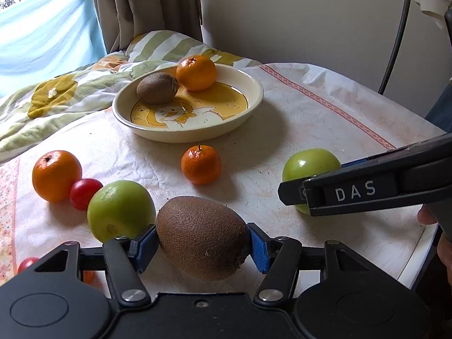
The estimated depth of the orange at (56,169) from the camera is 191 mm.
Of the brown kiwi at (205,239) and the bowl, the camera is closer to the brown kiwi.
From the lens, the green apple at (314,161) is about 162 mm away.
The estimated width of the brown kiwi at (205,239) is 58 mm.
